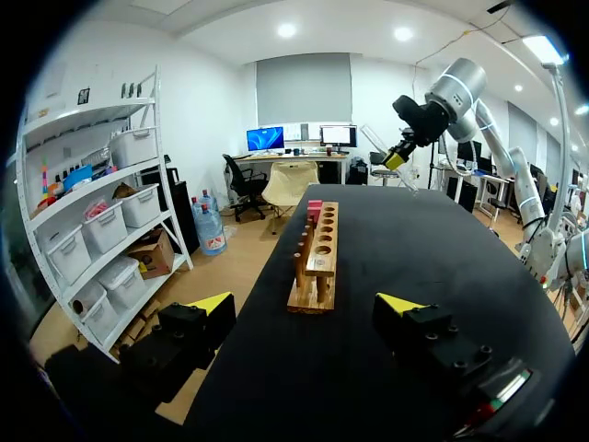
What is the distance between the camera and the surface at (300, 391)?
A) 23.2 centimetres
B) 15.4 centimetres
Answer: B
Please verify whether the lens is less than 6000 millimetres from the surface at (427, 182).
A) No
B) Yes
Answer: B
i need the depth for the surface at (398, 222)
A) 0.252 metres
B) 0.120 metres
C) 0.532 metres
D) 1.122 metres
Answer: C
